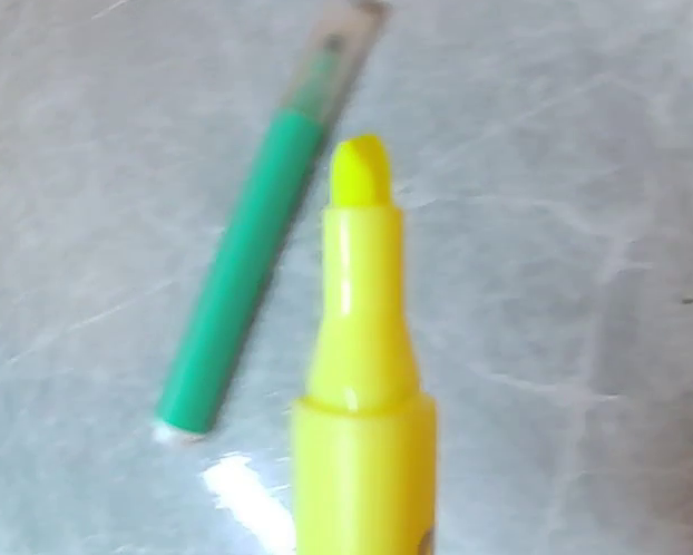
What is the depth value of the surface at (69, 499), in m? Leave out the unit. 0.222
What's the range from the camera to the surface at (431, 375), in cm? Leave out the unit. 18.4
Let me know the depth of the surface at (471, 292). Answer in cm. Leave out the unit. 18.4
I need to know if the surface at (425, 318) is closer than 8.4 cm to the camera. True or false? False.
